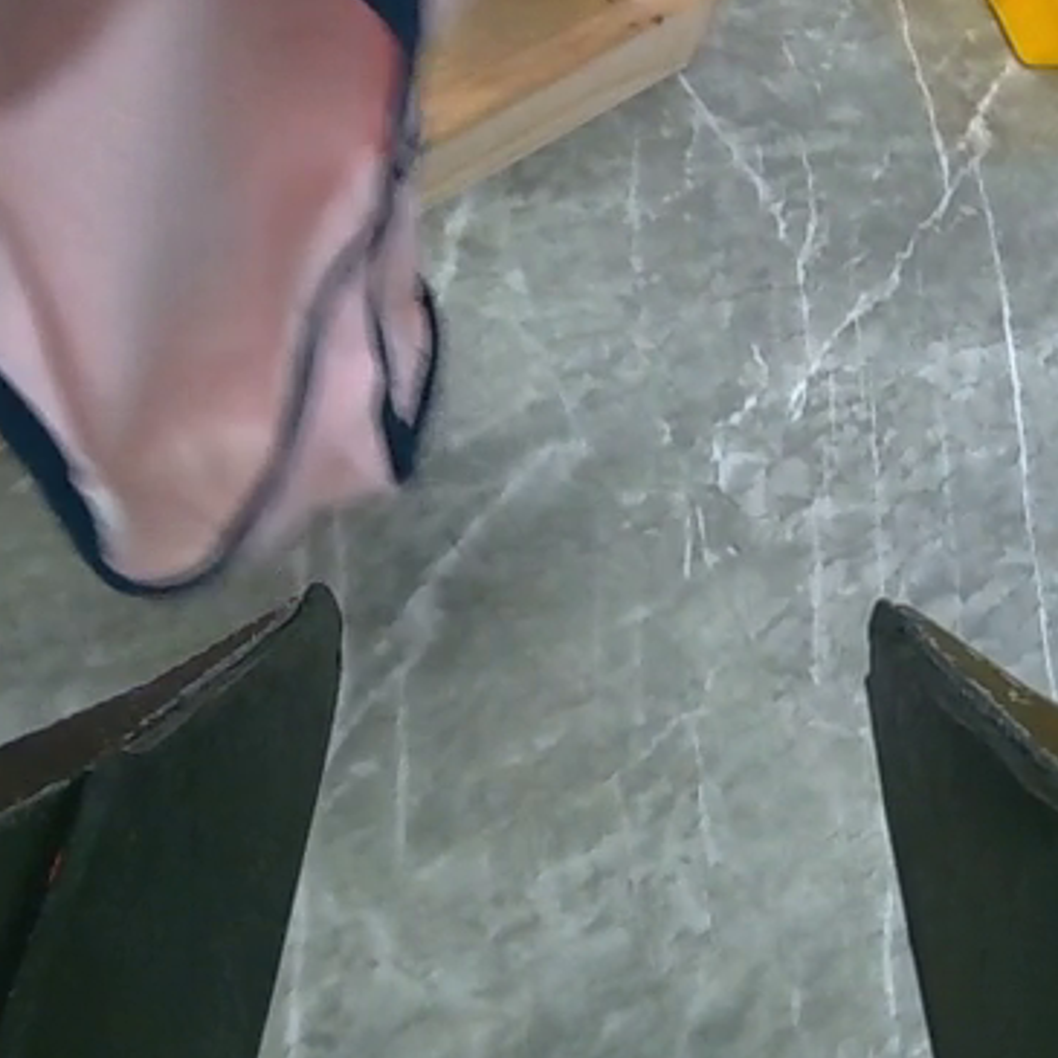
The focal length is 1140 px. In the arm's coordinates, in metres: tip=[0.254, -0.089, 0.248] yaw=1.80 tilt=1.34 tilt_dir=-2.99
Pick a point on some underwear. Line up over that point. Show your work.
Underwear: pixel (102, 163)
Going straight down, the gripper lands at: (382, 852)
Error right in the image ≈ -0.079 m
Error up in the image ≈ 0.073 m
Image right, in the arm's axes = (cos(yaw), sin(yaw)) = (cos(1.80), sin(1.80)) = (-0.227, 0.974)
Image up, in the arm's axes = (-sin(yaw), cos(yaw)) = (-0.974, -0.227)
Move = error right × image right + error up × image up = -0.079 × (-0.227, 0.974) + 0.073 × (-0.974, -0.227) = (-0.053, -0.094) m
New position = tip + move = (0.254, -0.089) + (-0.053, -0.094) = (0.201, -0.183) m
Length of the move = √((-0.053)² + (-0.094)²) = 0.108 m
Already lined up (within 0.02 m)? 0.108 ≥ 0.02, so no
